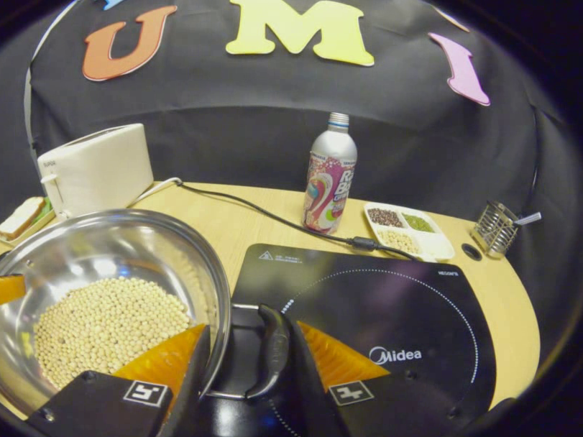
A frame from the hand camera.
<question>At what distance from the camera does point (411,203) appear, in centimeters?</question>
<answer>From the lens, point (411,203) is about 62.8 cm away.</answer>
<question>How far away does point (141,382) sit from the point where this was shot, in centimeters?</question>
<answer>The estimated depth of point (141,382) from the camera is 5.1 cm.</answer>
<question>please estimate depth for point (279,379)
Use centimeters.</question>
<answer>Measured from the camera, point (279,379) is 9.8 cm away.</answer>
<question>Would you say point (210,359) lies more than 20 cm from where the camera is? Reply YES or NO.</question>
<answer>NO</answer>
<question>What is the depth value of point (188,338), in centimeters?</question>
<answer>Point (188,338) appears at a camera distance of 10.5 cm.</answer>
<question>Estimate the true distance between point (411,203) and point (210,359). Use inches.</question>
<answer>Point (411,203) and point (210,359) are 26.8 in apart.</answer>
